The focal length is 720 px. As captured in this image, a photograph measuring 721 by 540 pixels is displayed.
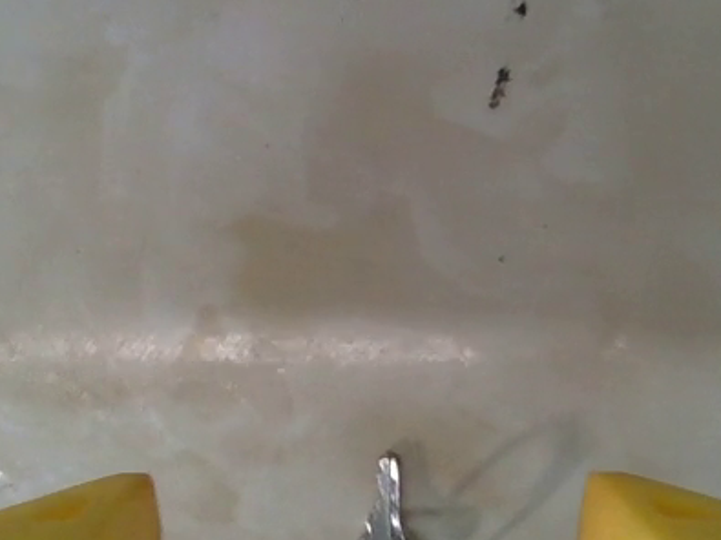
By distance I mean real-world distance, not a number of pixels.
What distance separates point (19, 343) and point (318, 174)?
6.4cm

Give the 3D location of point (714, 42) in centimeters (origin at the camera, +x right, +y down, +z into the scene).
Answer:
(5.1, -3.3, 10.2)

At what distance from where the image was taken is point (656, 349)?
0.120 m

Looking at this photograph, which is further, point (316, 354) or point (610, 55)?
point (316, 354)

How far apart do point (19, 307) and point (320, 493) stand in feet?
0.209

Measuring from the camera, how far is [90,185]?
0.118m

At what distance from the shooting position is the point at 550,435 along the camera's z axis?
0.127 metres

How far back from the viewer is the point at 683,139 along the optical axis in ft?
0.352

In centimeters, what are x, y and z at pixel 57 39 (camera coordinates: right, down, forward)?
(-4.7, -3.6, 11.0)

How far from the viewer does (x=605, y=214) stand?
11.2 centimetres

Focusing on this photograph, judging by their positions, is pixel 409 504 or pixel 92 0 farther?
pixel 409 504

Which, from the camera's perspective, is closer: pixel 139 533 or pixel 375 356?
pixel 139 533

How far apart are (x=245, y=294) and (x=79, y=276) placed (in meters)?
0.029

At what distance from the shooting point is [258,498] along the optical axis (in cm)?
13.7

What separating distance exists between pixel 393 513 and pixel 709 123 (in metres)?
0.087

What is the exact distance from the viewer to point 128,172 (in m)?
0.116

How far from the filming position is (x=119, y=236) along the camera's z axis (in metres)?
0.120

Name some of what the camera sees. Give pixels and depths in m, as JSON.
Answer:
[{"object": "table", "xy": [331, 121], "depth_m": 0.111}, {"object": "key", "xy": [393, 531], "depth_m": 0.137}]
